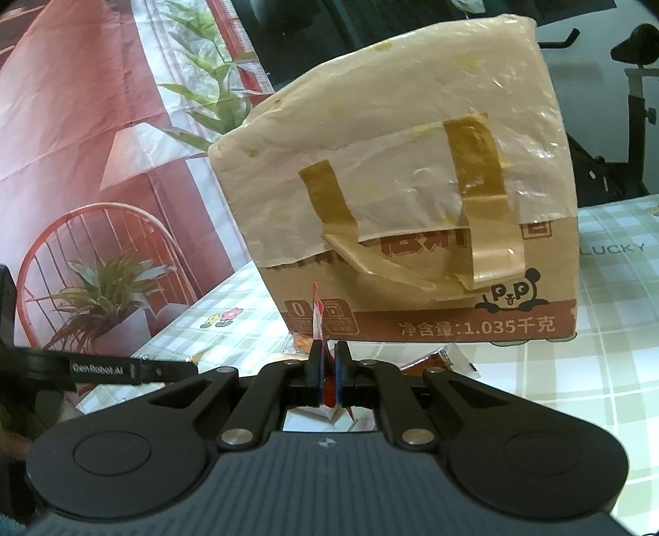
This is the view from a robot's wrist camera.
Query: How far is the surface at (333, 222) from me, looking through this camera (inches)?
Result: 9 inches
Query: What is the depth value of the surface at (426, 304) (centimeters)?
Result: 22 centimeters
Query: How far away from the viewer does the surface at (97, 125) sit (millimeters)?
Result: 462 millimeters
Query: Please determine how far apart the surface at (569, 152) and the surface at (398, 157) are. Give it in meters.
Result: 0.11 meters
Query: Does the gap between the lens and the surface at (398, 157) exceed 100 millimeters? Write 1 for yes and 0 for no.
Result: 1
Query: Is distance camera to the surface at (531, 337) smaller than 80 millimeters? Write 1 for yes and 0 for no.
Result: 0
